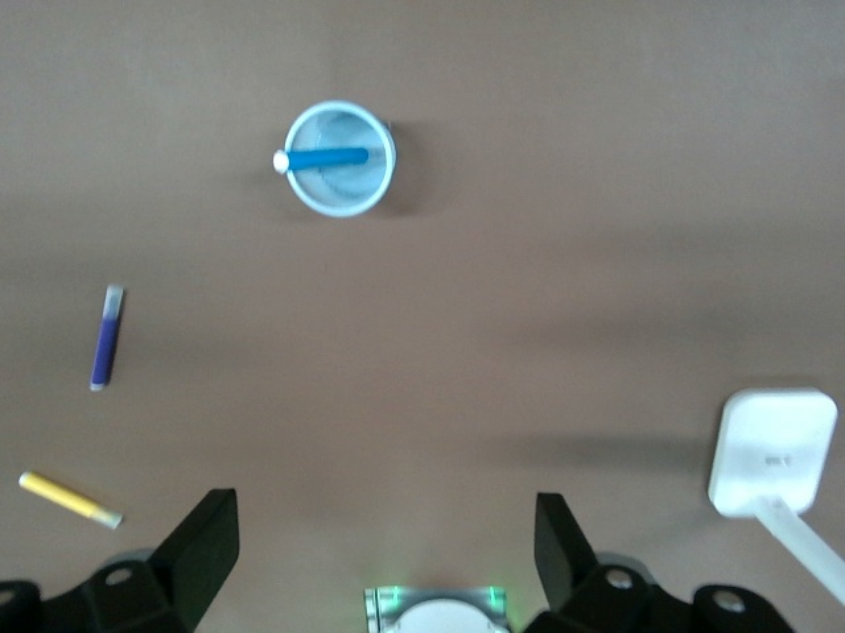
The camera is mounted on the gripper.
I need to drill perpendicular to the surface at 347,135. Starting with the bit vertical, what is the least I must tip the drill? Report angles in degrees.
10

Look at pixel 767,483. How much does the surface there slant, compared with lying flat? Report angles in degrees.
2

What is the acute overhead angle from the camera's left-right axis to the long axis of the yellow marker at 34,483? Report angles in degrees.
36

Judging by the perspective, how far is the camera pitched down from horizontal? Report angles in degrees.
70

